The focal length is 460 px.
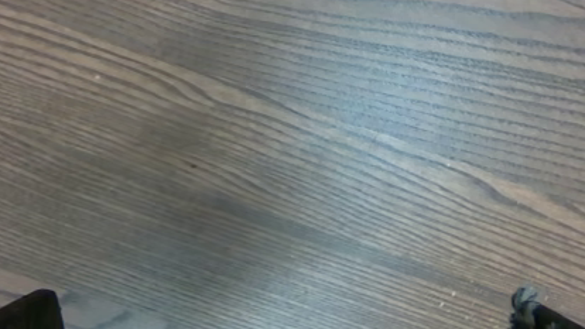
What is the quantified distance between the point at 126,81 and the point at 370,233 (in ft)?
0.610

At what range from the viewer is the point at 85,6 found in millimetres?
284

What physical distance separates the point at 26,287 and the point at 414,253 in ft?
0.844

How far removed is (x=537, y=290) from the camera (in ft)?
1.026

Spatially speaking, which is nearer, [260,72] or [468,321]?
[260,72]

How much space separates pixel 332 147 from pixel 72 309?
20.2 cm

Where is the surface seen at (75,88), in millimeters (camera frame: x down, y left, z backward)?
(-48, 137, -289)

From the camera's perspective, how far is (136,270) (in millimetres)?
302

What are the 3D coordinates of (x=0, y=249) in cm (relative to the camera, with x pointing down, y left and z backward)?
(5.5, 19.0, -29.7)

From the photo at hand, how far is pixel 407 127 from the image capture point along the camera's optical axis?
29.9 cm

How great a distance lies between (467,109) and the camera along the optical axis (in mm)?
299

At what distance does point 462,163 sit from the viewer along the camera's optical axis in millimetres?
302

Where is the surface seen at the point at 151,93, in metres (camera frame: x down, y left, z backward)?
(-0.045, 0.089, -0.291)

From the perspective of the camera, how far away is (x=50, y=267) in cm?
29.9

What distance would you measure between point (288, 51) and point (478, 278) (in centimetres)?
19.7

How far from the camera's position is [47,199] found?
29.5 cm

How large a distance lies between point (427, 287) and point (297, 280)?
0.088 m

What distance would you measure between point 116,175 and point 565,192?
0.297 meters

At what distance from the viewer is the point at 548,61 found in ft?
0.978
